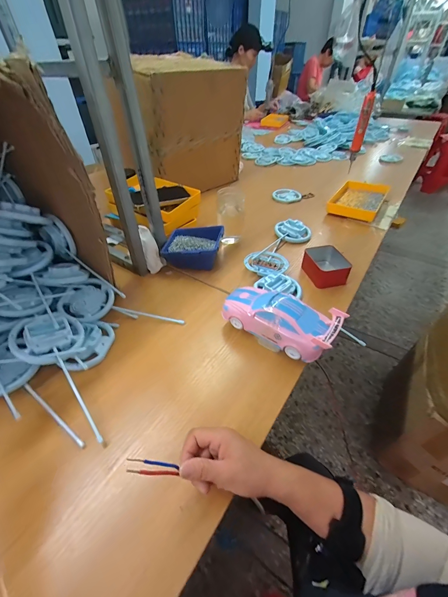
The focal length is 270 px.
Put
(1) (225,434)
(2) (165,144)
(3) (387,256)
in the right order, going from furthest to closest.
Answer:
(3) (387,256) > (2) (165,144) > (1) (225,434)

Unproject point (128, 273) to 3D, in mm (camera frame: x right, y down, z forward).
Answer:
(-237, -62, 659)

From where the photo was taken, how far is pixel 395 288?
1504 mm

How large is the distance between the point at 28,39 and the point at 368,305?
1.647 m

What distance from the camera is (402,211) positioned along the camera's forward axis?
5.181ft

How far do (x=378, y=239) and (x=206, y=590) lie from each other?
3.723 feet

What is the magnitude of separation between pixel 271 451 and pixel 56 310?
0.923 m

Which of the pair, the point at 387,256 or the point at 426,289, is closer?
the point at 426,289

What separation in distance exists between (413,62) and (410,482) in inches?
87.89

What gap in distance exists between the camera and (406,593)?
0.673ft

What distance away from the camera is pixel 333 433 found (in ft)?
3.558

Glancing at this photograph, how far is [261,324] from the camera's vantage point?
0.452 meters

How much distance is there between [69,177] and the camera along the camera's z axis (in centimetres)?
44.5

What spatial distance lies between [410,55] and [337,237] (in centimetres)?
172.9

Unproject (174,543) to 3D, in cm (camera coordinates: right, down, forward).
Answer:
(-5.6, 28.1, 30.5)

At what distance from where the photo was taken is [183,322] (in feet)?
1.747

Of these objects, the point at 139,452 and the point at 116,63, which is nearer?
the point at 139,452

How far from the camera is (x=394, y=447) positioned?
3.074ft

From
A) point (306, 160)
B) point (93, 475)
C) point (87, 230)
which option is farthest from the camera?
point (306, 160)

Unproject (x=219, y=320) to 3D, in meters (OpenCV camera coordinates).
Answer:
(-0.008, 0.043, 0.526)

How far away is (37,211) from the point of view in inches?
19.98

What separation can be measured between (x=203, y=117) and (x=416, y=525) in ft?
3.245

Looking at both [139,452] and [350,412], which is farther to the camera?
[350,412]
